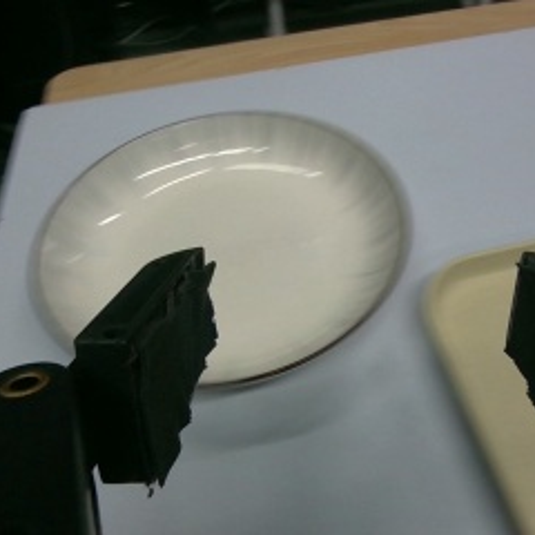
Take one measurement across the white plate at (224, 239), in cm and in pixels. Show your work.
Physical span ≈ 17.4 cm
Edges: (38, 286), (405, 212)
Span in pixels = sqrt((405 - 38)^2 + (286 - 212)^2) = 374 px
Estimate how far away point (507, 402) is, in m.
0.201
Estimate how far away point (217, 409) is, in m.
0.206
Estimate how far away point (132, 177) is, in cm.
27.8
